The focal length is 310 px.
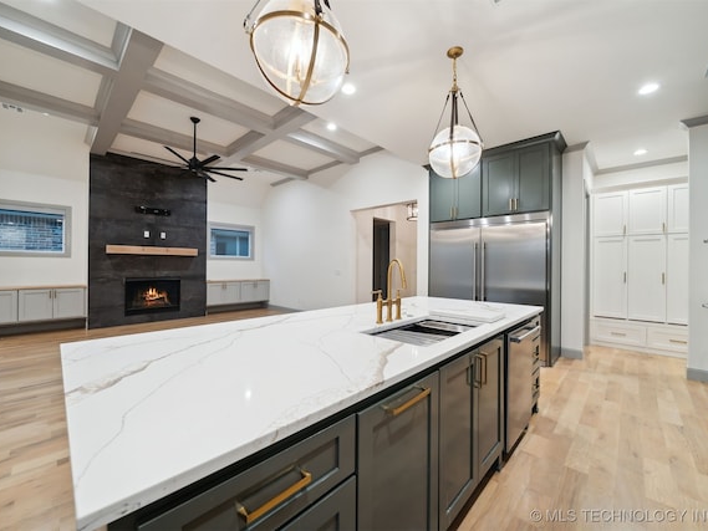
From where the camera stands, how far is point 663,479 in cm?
180

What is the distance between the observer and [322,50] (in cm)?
140

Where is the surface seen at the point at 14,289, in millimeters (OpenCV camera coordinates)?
(-5493, 383, 5107)

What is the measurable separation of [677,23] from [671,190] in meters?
3.10

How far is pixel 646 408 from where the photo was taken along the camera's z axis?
2.66 m

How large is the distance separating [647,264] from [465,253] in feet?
8.43

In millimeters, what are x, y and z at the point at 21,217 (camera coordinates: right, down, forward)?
(-5666, -828, 5384)

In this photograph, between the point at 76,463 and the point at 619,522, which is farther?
the point at 619,522

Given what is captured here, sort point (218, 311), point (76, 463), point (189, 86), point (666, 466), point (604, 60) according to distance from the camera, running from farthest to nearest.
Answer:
point (218, 311)
point (189, 86)
point (604, 60)
point (666, 466)
point (76, 463)

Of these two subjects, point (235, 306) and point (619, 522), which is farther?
point (235, 306)

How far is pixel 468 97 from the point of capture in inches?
119

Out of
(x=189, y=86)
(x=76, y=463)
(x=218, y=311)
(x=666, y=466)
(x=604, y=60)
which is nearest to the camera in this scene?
(x=76, y=463)

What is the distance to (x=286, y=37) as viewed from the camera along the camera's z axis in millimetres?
1365

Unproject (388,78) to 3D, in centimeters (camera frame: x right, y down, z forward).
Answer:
(31, -164, 270)

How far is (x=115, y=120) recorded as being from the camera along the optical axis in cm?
432

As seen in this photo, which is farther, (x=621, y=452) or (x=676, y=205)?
(x=676, y=205)

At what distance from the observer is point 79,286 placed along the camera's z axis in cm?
568

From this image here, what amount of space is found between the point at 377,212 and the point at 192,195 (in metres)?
4.22

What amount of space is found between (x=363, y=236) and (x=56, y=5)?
509 cm

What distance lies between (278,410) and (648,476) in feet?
7.90

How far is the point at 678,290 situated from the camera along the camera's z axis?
13.3 ft

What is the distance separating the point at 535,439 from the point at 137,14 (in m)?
3.97

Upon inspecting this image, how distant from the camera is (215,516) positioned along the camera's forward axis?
2.03 feet
